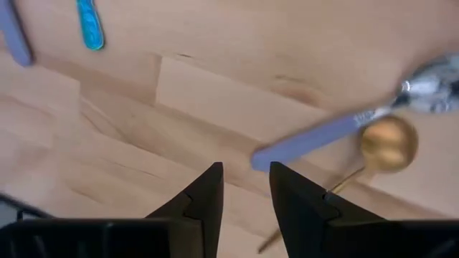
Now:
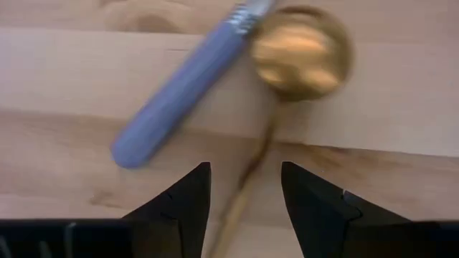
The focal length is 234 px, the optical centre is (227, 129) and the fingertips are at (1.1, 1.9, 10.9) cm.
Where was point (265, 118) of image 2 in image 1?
[353, 167]
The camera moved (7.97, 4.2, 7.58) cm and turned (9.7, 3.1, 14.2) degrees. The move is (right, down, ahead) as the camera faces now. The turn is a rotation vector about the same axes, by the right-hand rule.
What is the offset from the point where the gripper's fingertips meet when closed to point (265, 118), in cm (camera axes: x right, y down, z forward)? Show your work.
Same point in image 1: (353, 167)
Lens distortion: small
With the camera's turn undone = (353, 167) rotated by (-9.7, -3.1, -14.2) degrees = (351, 176)
Disparity in x = 351 - 265 = 86 px
Pixels from centre = 351 - 227 = 124 px
Depth = (focal length × move right - pixels from centre × move ahead) / disparity = (234 × 7.97 - 124 × 7.58) / 86 = (1864.98 - 939.92) / 86 = 925.06 / 86 = 10.8 cm
Right of the camera = (x - centre x) × depth / focal length = (265 - 227) × 10.8 / 234 = 1.8 cm
Down from the camera = (y - centre y) × depth / focal length = (118 - 129) × 10.8 / 234 = -0.5 cm
Offset = (right, down, depth) - fingertips = (1.8, -0.5, 10.8) - (1.1, 1.9, 10.9) = (0.7, -2.4, -0.1) cm
Would the fingertips close on that exact spot? no
